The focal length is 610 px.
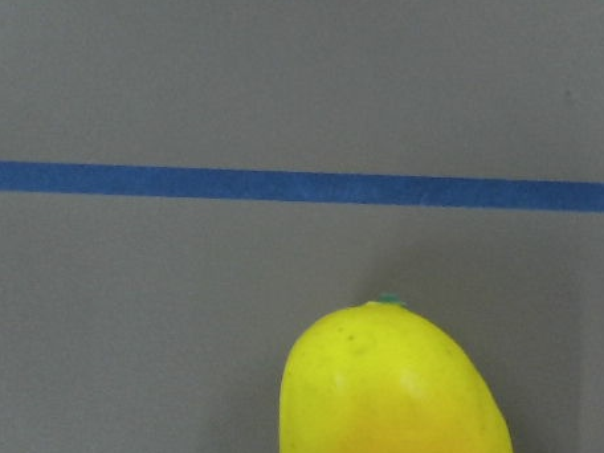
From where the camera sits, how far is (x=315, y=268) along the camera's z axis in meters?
0.20

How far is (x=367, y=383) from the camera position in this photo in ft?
0.47

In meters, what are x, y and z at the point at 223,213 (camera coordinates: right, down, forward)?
(-0.026, -0.004, 0.202)

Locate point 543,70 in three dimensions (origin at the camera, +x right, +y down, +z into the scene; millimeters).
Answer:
(78, -50, 196)

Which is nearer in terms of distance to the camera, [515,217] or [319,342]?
[319,342]

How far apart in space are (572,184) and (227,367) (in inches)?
4.98

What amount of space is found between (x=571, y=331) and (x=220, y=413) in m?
0.12

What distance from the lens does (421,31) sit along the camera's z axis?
19.9 cm

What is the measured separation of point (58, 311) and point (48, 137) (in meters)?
0.06

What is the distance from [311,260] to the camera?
7.86 inches

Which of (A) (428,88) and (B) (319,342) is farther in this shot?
(A) (428,88)

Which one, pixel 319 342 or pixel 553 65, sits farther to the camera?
pixel 553 65

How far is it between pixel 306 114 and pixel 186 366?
91 millimetres

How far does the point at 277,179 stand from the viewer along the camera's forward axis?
0.20 meters

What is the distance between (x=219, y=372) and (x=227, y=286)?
0.092 feet

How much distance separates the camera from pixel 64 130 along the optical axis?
8.19 inches

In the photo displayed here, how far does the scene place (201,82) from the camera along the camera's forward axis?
20.5 cm

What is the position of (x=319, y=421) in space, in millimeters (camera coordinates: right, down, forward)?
(4, 47, 146)

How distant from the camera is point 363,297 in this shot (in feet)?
0.65

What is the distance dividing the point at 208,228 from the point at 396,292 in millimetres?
65

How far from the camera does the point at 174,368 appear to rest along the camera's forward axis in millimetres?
202
